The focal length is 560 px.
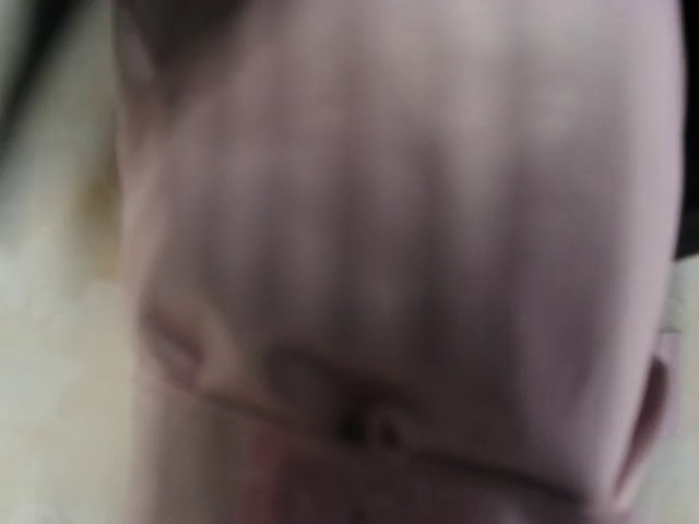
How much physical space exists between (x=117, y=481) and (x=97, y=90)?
0.221ft

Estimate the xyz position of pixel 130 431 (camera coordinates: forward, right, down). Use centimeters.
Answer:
(8.9, -3.6, 2.9)

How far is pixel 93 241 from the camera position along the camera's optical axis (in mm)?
88

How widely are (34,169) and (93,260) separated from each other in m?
0.018

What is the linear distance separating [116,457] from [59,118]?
0.192 ft

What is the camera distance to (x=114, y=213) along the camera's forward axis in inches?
3.53

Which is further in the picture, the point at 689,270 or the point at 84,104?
the point at 689,270

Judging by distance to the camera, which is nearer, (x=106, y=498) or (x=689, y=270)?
(x=106, y=498)

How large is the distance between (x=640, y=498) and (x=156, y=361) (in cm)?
13.3

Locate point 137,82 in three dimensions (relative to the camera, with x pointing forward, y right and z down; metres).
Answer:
(0.083, -0.033, -0.029)

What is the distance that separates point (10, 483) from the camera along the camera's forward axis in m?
0.081

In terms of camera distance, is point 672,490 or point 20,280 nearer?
point 20,280

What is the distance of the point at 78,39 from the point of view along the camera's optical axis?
3.45 inches

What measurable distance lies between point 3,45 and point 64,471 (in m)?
0.073

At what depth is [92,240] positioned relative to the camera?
8.8 centimetres

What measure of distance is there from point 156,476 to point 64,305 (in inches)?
1.30

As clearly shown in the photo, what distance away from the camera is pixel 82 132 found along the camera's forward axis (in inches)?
3.46

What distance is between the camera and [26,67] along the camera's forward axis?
0.276 feet

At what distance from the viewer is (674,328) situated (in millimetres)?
144

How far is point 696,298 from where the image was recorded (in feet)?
0.487

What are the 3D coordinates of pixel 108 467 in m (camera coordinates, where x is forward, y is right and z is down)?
(0.087, -0.040, 0.035)
